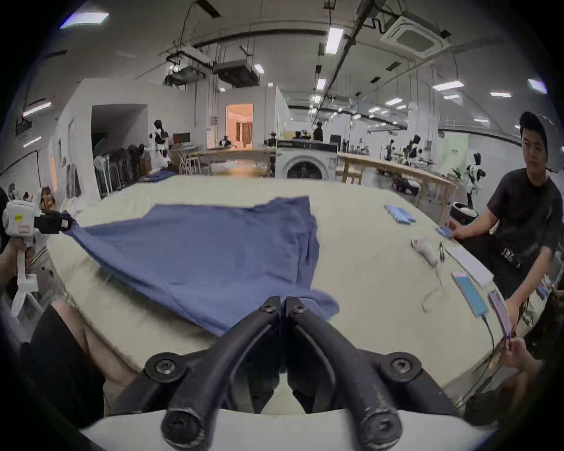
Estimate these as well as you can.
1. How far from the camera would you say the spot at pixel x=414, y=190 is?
about 323.4 centimeters
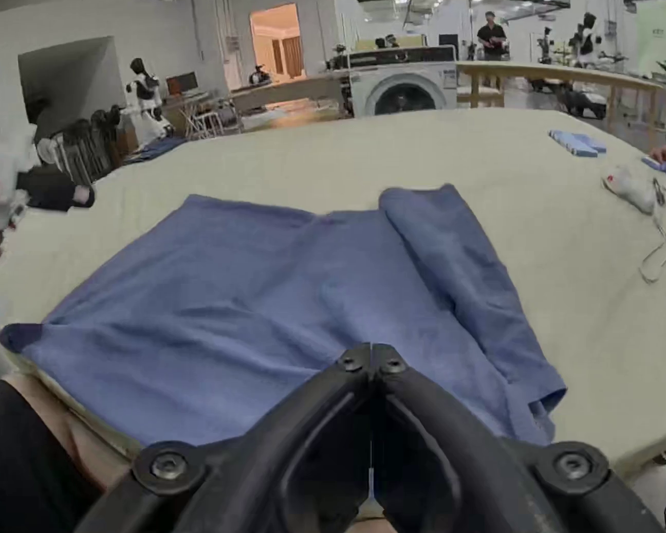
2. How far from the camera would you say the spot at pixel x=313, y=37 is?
about 485.9 centimeters
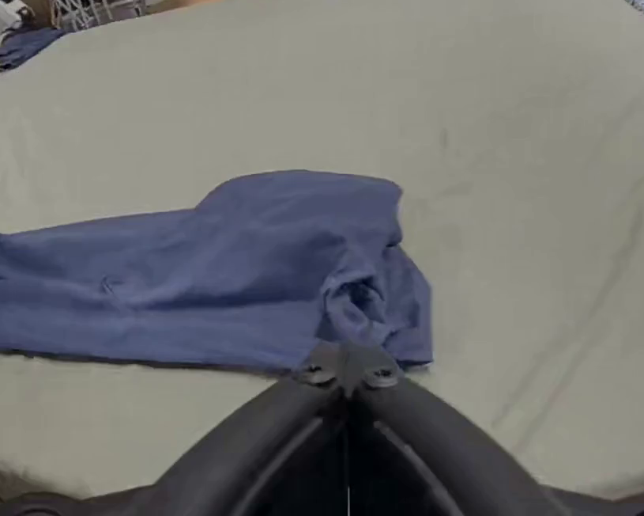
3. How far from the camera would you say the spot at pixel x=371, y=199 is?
about 33.4 centimeters
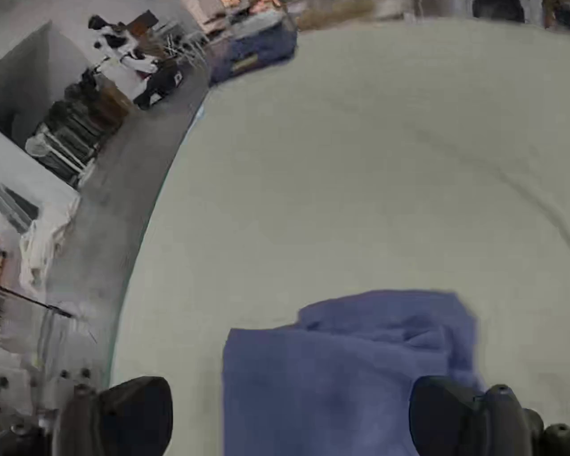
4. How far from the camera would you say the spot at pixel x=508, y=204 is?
about 23.1 centimeters
